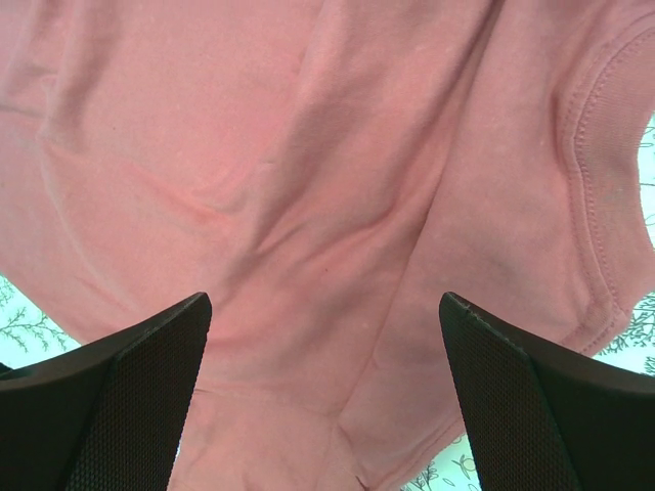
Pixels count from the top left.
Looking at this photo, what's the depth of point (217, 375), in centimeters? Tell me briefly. Roughly 25.3 cm from the viewpoint.
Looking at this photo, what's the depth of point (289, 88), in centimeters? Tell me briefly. Roughly 21.3 cm from the viewpoint.
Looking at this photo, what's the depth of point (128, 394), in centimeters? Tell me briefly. Roughly 8.8 cm from the viewpoint.
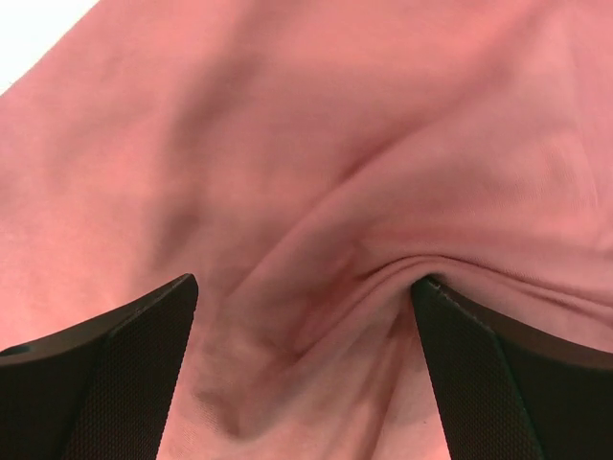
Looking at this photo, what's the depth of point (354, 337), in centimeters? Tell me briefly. Roughly 14.3 cm from the viewpoint.
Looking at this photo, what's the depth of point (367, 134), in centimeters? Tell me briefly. Roughly 13.7 cm from the viewpoint.
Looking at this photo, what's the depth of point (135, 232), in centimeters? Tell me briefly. Roughly 15.8 cm from the viewpoint.
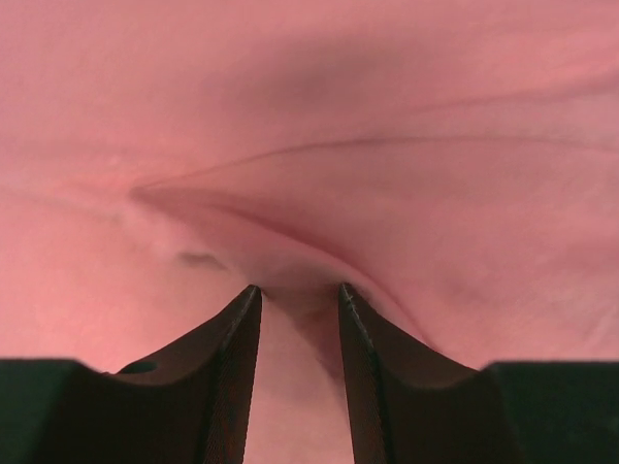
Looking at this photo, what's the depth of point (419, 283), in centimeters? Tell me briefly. Roughly 16.1 cm from the viewpoint.
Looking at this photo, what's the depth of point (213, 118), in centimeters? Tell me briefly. Roughly 15.4 cm from the viewpoint.
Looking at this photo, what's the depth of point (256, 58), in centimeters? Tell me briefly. Roughly 14.5 cm from the viewpoint.
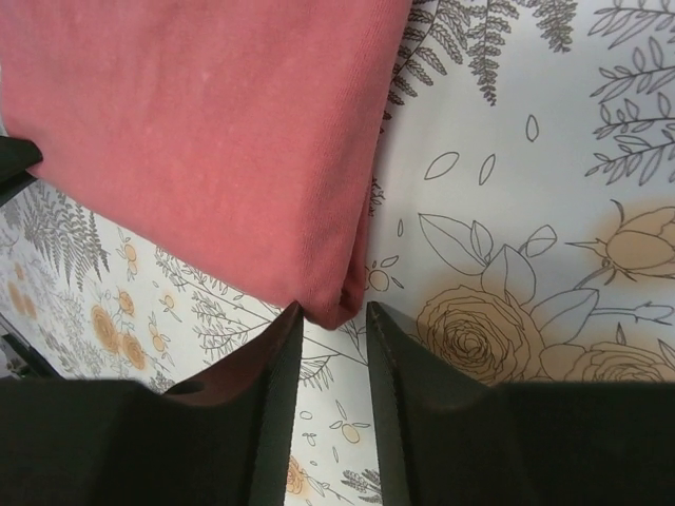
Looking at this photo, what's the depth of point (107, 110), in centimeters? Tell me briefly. Roughly 19.3 cm from the viewpoint.
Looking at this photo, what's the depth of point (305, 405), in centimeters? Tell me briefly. Roughly 19.2 cm from the viewpoint.
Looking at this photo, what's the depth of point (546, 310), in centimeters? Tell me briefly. Roughly 11.5 cm from the viewpoint.
